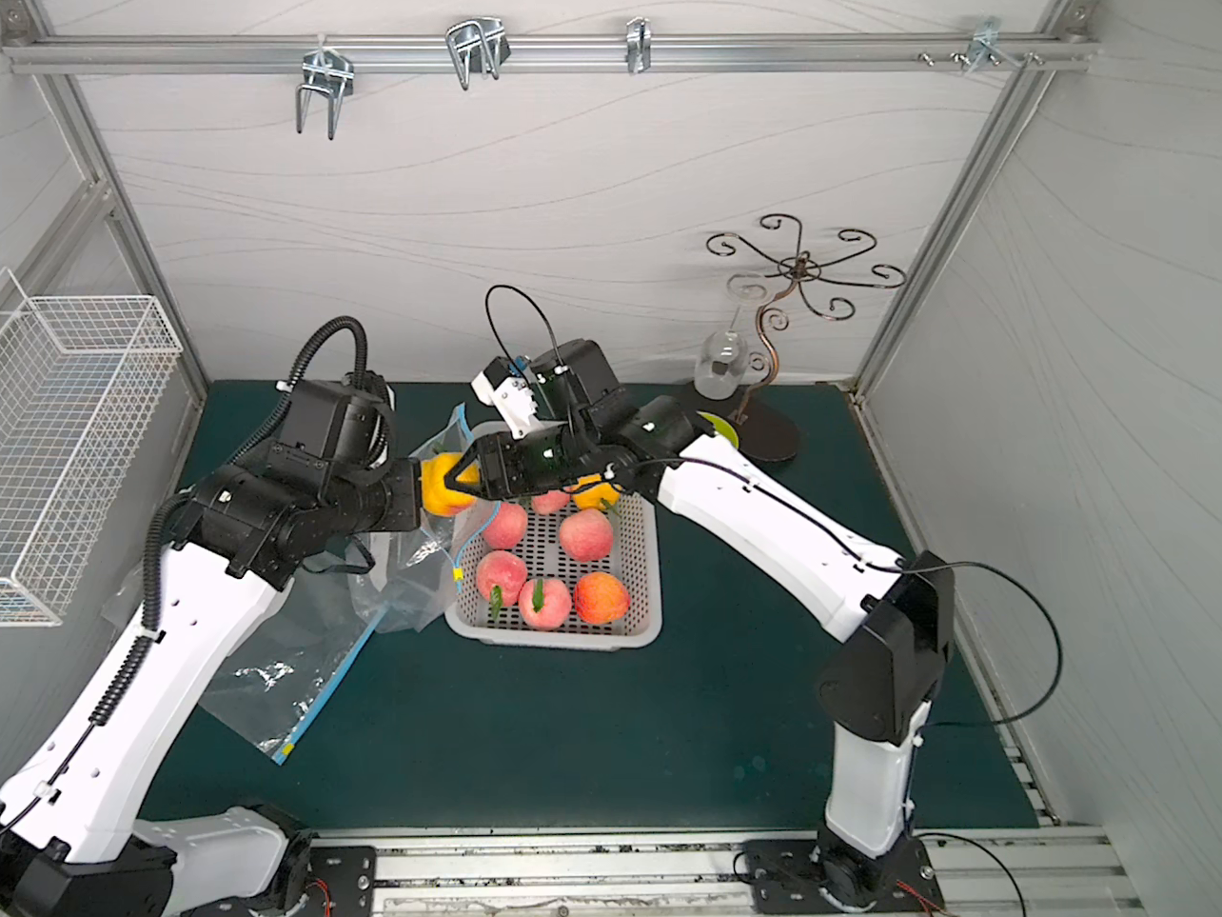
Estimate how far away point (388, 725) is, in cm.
86.7
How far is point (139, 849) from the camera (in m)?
0.453
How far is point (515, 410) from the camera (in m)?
0.721
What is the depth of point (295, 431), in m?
0.515
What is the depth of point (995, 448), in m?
0.840
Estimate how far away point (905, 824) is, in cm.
65.8
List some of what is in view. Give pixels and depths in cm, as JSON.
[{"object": "orange red peach front", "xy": [601, 598], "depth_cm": 90.3}, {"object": "metal hook", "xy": [984, 49], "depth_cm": 78.0}, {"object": "aluminium top rail", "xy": [1028, 51], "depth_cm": 80.9}, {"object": "brown metal hook stand", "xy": [764, 433], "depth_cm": 114.1}, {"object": "aluminium base rail", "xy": [614, 873], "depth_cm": 76.5}]
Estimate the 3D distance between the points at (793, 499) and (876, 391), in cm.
84.4
